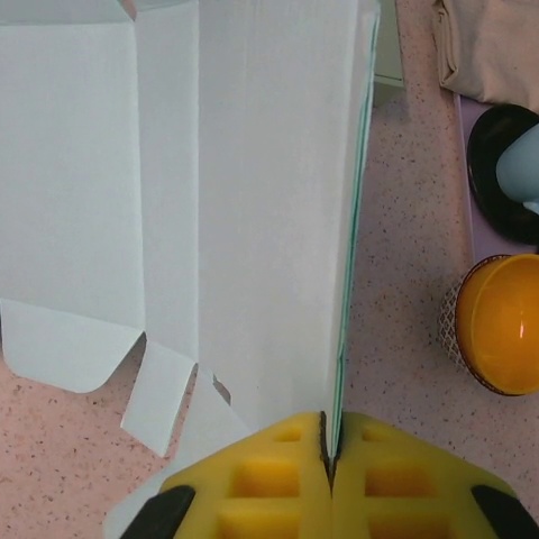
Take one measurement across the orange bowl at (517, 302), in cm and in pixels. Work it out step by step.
True size ≈ 10.9 cm
Edges: (515, 255), (515, 394)
Size in the image = 394 − 255 = 139 px
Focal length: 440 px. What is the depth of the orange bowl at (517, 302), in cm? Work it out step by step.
Depth = focal length × true size / size in the image = 440 × 10.9 / 139 = 34.5 cm
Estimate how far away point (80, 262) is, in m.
0.218
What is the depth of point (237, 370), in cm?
15.6
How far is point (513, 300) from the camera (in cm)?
37.8
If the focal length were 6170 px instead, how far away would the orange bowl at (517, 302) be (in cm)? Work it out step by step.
Depth = focal length × true size / size in the image = 6170 × 10.9 / 139 = 483.8 cm
